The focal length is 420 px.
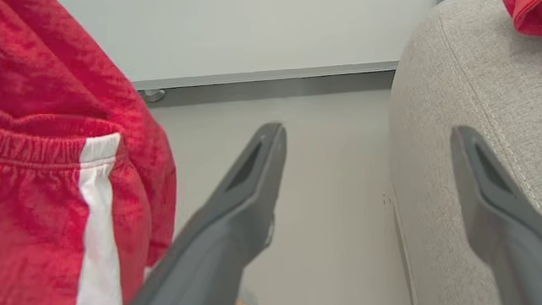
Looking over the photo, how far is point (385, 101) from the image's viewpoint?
0.777 m

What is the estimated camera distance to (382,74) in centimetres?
84.1

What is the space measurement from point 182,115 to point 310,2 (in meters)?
0.350

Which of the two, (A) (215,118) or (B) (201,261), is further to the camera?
(A) (215,118)

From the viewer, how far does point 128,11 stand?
722 millimetres

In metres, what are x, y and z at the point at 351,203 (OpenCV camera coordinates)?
(0.125, 0.079, 0.632)

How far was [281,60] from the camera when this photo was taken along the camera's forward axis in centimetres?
75.7

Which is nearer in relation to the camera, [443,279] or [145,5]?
[443,279]

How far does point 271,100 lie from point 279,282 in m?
0.395

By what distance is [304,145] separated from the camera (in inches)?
29.12

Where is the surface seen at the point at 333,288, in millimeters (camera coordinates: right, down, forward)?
(83, 180, 544)

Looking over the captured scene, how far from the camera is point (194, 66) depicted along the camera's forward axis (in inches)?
30.90

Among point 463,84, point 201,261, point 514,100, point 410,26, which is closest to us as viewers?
point 201,261

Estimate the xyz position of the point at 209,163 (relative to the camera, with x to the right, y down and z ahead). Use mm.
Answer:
(-104, 18, 753)

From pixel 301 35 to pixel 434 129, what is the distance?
0.458 m

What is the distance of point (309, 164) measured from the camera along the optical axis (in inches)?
27.89

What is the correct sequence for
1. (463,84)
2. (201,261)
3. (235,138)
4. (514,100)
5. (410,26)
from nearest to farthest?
(201,261) < (514,100) < (463,84) < (410,26) < (235,138)

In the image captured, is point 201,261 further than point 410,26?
No

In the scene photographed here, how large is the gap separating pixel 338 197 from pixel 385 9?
0.326 meters

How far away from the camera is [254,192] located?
0.291 feet

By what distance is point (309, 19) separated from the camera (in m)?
0.696

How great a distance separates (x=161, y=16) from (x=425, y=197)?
57.5cm

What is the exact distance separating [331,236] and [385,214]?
90 millimetres
